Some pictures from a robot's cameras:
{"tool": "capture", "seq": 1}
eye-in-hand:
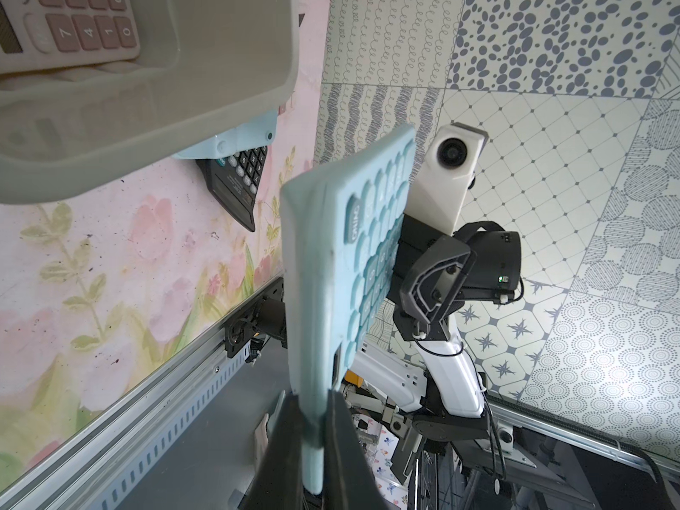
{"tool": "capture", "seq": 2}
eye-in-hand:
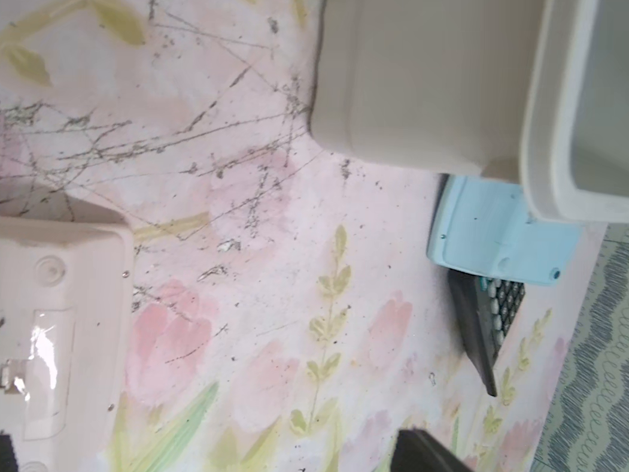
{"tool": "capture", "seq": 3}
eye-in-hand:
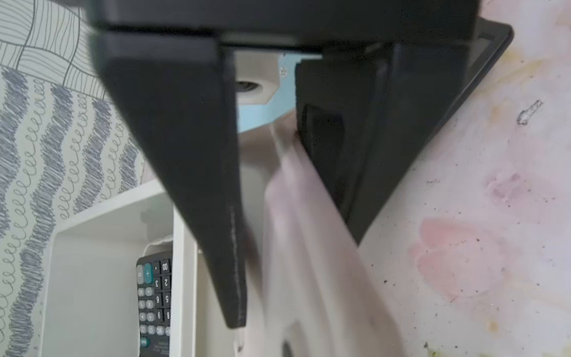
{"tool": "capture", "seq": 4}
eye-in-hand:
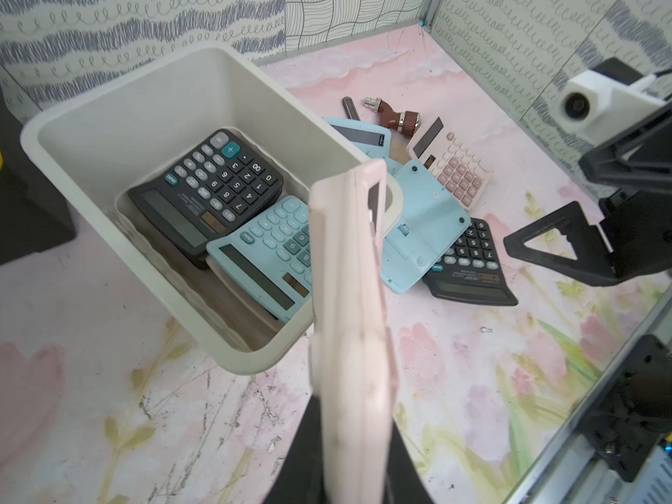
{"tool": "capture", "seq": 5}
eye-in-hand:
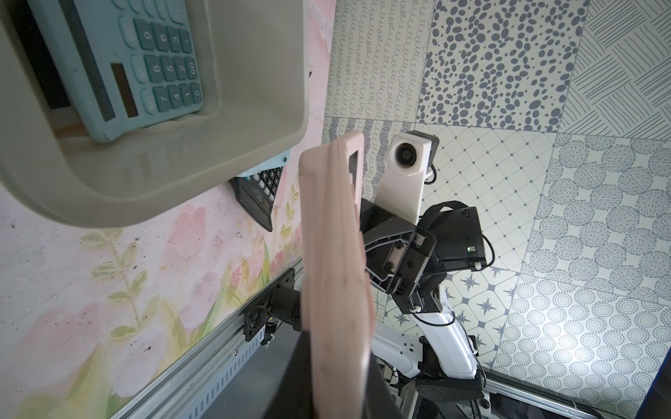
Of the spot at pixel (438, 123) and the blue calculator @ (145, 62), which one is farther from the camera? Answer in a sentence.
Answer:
That would be the spot at pixel (438, 123).
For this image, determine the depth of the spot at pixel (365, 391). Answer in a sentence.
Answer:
The camera is 62 mm from the spot at pixel (365, 391).
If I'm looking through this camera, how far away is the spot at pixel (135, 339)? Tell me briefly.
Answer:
Depth: 263 mm.
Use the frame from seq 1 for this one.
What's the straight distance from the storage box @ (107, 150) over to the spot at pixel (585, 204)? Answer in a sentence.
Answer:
My estimate is 789 mm.
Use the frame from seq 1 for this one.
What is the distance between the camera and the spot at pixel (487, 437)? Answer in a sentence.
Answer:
It's about 454 mm away.
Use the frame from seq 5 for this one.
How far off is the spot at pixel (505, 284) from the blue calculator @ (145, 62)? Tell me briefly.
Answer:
Roughly 871 mm.
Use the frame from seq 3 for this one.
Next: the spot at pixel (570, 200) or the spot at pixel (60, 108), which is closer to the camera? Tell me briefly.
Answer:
Closer: the spot at pixel (570, 200)
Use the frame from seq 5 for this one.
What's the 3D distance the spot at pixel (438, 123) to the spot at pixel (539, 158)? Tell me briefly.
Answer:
263 mm
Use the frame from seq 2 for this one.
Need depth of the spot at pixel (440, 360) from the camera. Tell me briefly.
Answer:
Looks like 465 mm.
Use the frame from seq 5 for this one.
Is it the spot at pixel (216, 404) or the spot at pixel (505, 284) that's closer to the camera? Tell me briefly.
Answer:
the spot at pixel (216, 404)
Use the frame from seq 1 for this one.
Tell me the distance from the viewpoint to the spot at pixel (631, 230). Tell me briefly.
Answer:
625 mm.
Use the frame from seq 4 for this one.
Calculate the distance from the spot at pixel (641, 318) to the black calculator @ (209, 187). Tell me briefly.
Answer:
Close to 657 mm.
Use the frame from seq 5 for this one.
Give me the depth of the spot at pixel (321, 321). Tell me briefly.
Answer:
62 mm from the camera.
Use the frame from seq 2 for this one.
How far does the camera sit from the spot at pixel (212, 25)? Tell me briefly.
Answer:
Looks like 216 mm.
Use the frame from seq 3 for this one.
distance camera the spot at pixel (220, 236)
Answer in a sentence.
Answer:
It's 79 mm away.
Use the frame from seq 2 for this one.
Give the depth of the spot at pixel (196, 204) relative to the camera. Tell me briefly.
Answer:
228 mm from the camera.
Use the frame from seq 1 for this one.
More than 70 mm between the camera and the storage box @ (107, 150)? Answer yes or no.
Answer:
Yes
